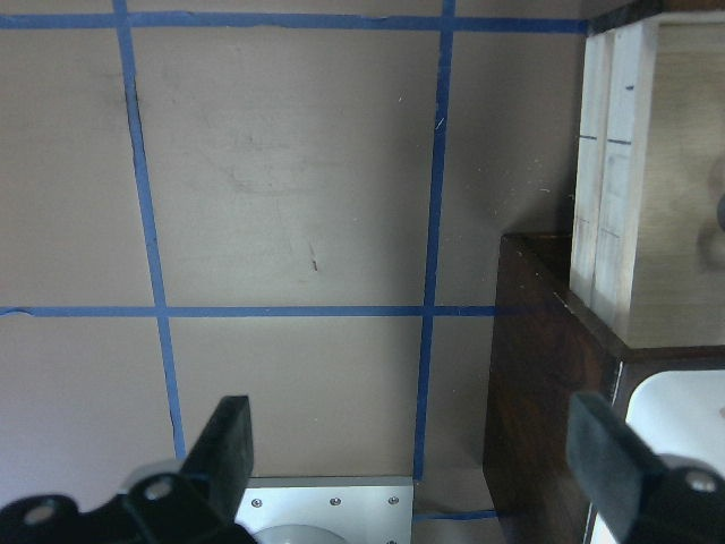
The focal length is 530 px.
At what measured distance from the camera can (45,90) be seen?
0.402 meters

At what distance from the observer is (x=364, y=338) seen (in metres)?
0.490

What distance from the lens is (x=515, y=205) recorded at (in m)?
0.450

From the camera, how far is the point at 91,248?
449 mm

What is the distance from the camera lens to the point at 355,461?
1.775 ft

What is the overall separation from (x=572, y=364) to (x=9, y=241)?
1.479 ft

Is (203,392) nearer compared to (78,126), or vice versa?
(78,126)

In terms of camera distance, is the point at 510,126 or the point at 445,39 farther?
the point at 510,126

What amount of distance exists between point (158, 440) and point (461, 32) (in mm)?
462

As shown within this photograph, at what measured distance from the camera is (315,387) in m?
0.507

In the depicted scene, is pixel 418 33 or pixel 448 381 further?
pixel 448 381

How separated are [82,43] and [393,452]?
1.479 ft

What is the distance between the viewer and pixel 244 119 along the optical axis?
1.363ft

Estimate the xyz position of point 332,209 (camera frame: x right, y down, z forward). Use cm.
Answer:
(-3.3, -5.2, 44.4)

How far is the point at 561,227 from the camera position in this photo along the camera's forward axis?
1.503 ft

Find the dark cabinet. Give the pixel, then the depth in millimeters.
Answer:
(544, 375), 365 millimeters

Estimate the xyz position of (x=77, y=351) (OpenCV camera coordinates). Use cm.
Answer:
(-26.9, 7.4, 48.4)

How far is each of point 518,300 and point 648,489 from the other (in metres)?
0.320
